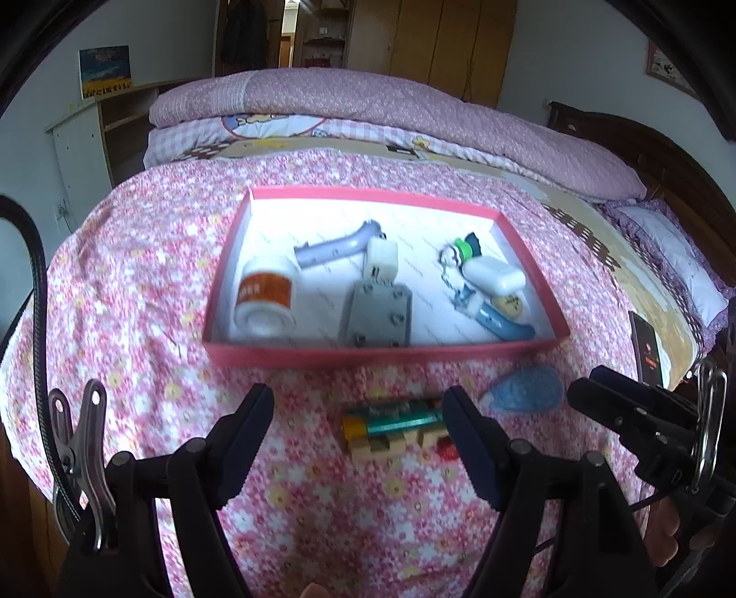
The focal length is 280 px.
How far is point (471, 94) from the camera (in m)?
2.047
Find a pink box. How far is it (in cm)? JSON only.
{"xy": [231, 356], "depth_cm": 15.4}
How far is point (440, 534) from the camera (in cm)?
12.6
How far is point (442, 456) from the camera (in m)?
0.155
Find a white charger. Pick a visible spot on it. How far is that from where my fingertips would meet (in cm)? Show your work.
Where the fingertips would meet: pixel (355, 387), depth: about 13.1 cm
White charger: pixel (382, 252), depth: about 21.6 cm
Forward = object depth - fingertip depth = 21.6 - 13.1 = 8.5 cm
Right of the fingertips: about 2.1 cm
Down from the fingertips: about -8.3 cm
Straight-line distance = sqrt(forward^2 + right^2 + down^2) = sqrt(8.5^2 + 2.1^2 + (-8.3)^2) = 12.1 cm
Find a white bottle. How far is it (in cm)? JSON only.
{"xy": [491, 275], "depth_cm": 21.5}
